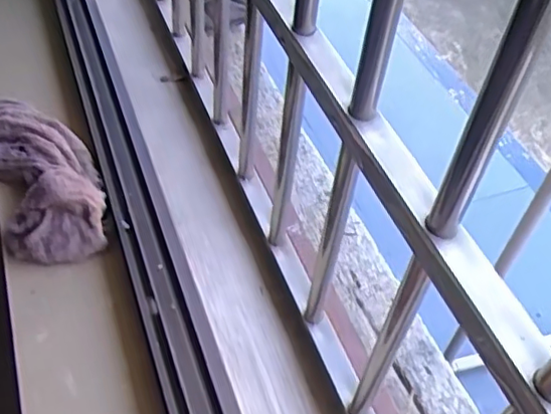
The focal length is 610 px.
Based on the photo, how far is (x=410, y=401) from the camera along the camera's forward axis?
3.547 ft

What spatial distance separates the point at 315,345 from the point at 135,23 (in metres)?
0.65

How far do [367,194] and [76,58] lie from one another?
795 millimetres

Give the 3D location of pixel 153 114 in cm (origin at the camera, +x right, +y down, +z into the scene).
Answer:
(-18.8, -14.3, 94.0)

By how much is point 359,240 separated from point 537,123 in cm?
162.7

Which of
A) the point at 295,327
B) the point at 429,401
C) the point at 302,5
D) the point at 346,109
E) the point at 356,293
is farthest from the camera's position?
the point at 356,293

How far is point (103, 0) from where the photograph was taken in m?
1.12

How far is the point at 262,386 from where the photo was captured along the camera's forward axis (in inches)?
23.98

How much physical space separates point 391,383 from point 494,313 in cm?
80.8

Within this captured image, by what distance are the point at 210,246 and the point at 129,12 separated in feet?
1.80

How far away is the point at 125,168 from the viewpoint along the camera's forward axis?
0.80 m

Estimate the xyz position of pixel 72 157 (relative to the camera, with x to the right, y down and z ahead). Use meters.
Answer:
(-0.244, -0.060, 0.734)

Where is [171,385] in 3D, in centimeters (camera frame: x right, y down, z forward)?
(-10.2, 17.5, 60.2)

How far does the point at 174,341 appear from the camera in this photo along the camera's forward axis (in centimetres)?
62.2

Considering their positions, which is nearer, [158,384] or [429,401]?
[158,384]

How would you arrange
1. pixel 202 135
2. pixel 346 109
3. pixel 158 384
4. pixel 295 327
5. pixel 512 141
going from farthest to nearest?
pixel 512 141 → pixel 202 135 → pixel 295 327 → pixel 158 384 → pixel 346 109

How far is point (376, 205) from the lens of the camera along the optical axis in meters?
1.47

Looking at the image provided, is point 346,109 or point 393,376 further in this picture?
point 393,376

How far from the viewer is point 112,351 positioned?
612 millimetres

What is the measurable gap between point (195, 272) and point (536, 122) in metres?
2.27

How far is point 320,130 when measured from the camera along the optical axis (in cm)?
144.6

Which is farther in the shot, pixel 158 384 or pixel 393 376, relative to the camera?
pixel 393 376

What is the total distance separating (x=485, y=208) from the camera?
6.795ft
